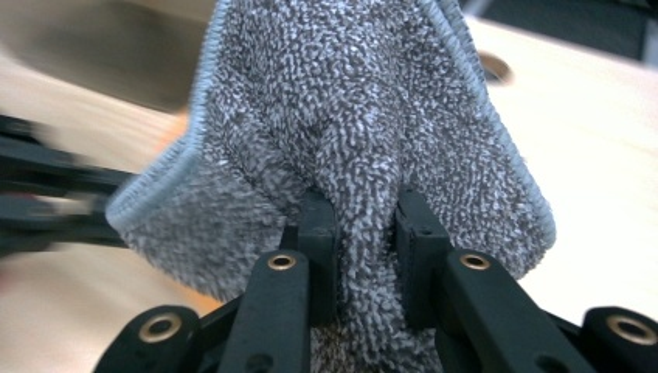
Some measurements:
measured depth of the grey cloth at (349, 117) - 9 cm
the spot at (315, 237) → the grey cloth at (349, 117) length - 3 cm
point-to-point distance the spot at (27, 94)–the spot at (441, 129) - 35 cm
the spot at (346, 156) z-depth - 9 cm
the spot at (581, 215) → the spot at (349, 139) length - 23 cm
closer: the spot at (581, 215) or the spot at (441, 129) - the spot at (441, 129)
measured distance the spot at (346, 156) to the spot at (222, 269) - 5 cm
